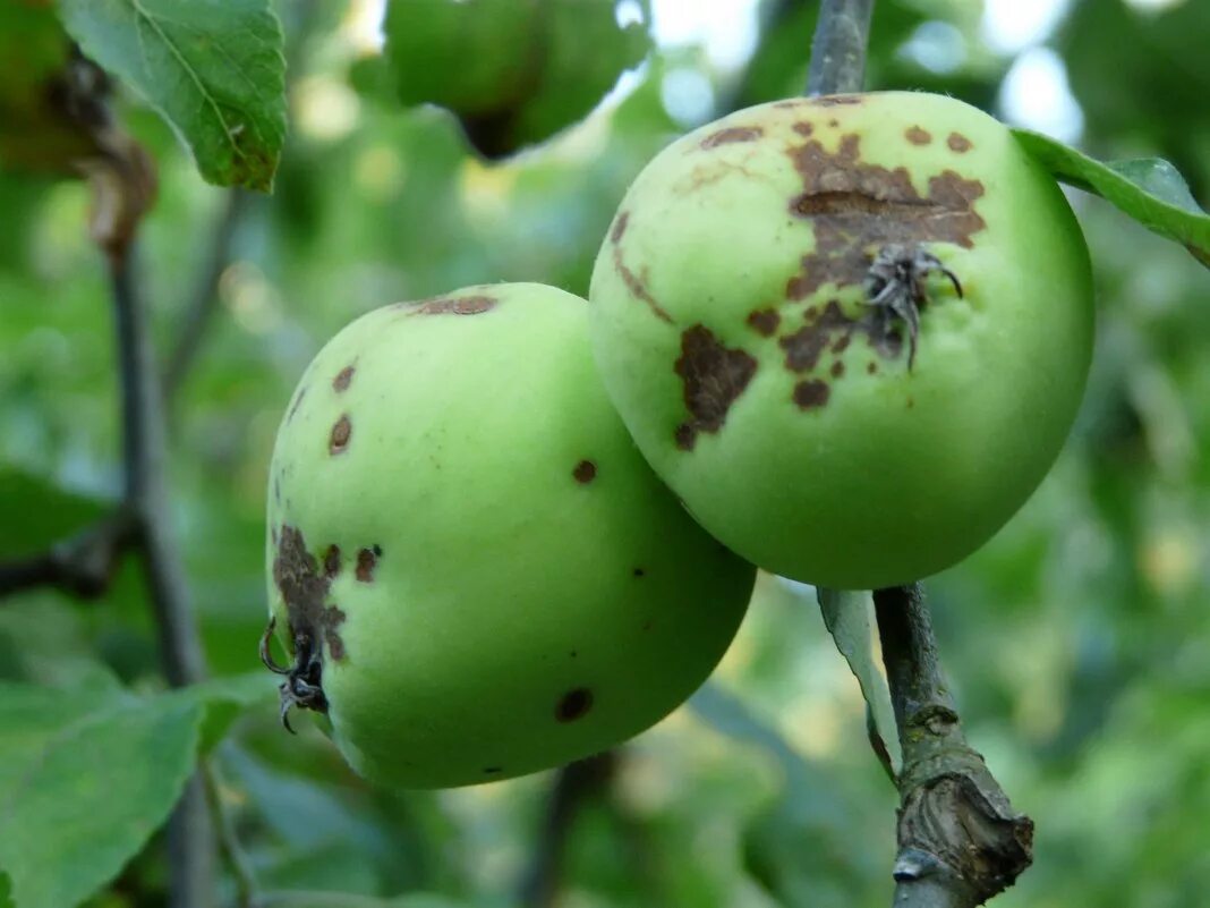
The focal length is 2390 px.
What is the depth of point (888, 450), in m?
0.27
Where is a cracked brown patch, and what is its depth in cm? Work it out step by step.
Location: (870, 212)
Edges: (790, 212), (981, 195)
Size in the image = sqrt((981 - 790)**2 + (212 - 195)**2) = 192 px
Actual size ~ 2.2 cm
Depth = focal length * actual size / size in the image = 2390 * 2.2 / 192 = 27.4 cm
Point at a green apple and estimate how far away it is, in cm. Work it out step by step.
Location: (848, 332)
Edges: (637, 179), (1044, 474)
Size in the image = sqrt((1044 - 637)**2 + (474 - 179)**2) = 503 px
Actual size ~ 5.7 cm
Depth = focal length * actual size / size in the image = 2390 * 5.7 / 503 = 27.1 cm
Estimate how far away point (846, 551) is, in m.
0.28
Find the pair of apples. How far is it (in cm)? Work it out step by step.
Location: (675, 432)
Edges: (277, 669), (1063, 196)
Size in the image = sqrt((1063 - 277)**2 + (669 - 196)**2) = 917 px
Actual size ~ 10.9 cm
Depth = focal length * actual size / size in the image = 2390 * 10.9 / 917 = 28.4 cm
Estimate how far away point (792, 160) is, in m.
0.28
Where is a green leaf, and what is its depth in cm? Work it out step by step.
Location: (863, 664)
Edges: (838, 590), (896, 771)
Size in the image = sqrt((896 - 838)**2 + (771 - 590)**2) = 190 px
Actual size ~ 2.4 cm
Depth = focal length * actual size / size in the image = 2390 * 2.4 / 190 = 30.2 cm
